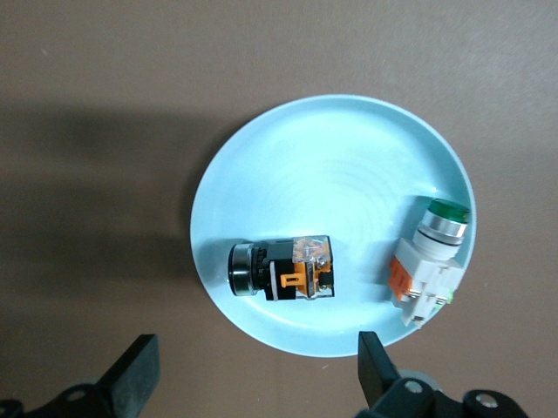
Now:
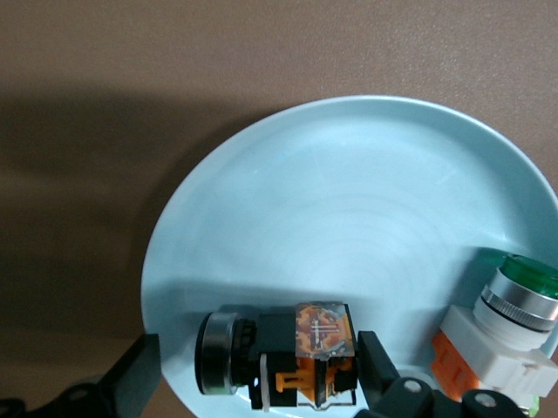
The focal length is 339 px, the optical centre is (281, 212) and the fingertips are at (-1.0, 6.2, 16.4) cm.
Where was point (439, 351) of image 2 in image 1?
[393, 269]
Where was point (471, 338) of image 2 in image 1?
[409, 254]
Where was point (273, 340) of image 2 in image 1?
[278, 254]
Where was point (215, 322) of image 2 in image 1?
[239, 249]
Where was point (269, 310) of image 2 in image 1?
[275, 241]
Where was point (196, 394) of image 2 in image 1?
[230, 297]
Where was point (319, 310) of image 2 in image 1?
[309, 240]
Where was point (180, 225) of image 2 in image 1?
[211, 192]
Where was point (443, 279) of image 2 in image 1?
[393, 218]
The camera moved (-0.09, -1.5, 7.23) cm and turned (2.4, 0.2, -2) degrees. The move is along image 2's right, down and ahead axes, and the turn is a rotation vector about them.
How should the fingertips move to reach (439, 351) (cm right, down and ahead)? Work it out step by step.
Same point in image 1: (393, 269)
Lens distortion: small
Corrected for the turn = (393, 269) rotated by (-2.4, -0.2, 2) degrees = (390, 288)
Parallax in y = 288 − 351 = -63 px
Pixels from centre = 288 − 212 = 76 px
Depth = (focal length × move down − pixels from centre × move ahead) ÷ parallax = (339 × (-1.5) − 76 × 7.23) ÷ (-63) = (-508.5 − 549.48) ÷ (-63) = -1057.98 ÷ (-63) = 16.8 cm
Right of the camera = (x − centre x) × depth ÷ focal length = (439 − 281) × 16.8 ÷ 339 = 7.8 cm
Down from the camera = (y − centre y) × depth ÷ focal length = (351 − 212) × 16.8 ÷ 339 = 6.9 cm
From the fingertips = (right, down, depth) − fingertips = (7.8, 6.9, 16.8) − (-1.0, 6.2, 16.4) = (8.8, 0.7, 0.4) cm
Between the fingers? no
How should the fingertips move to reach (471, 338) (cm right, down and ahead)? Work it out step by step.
Same point in image 1: (409, 254)
Lens distortion: small
Corrected for the turn = (409, 254) rotated by (-2.4, -0.2, 2) degrees = (407, 273)
Parallax in y = 273 − 338 = -65 px
Pixels from centre = 273 − 212 = 61 px
Depth = (focal length × move down − pixels from centre × move ahead) ÷ parallax = (339 × (-1.5) − 61 × 7.23) ÷ (-65) = (-508.5 − 441.03) ÷ (-65) = -949.53 ÷ (-65) = 14.6 cm
Right of the camera = (x − centre x) × depth ÷ focal length = (471 − 281) × 14.6 ÷ 339 = 8.2 cm
Down from the camera = (y − centre y) × depth ÷ focal length = (338 − 212) × 14.6 ÷ 339 = 5.4 cm
From the fingertips = (right, down, depth) − fingertips = (8.2, 5.4, 14.6) − (-1.0, 6.2, 16.4) = (9.2, -0.8, -1.8) cm
Between the fingers? no
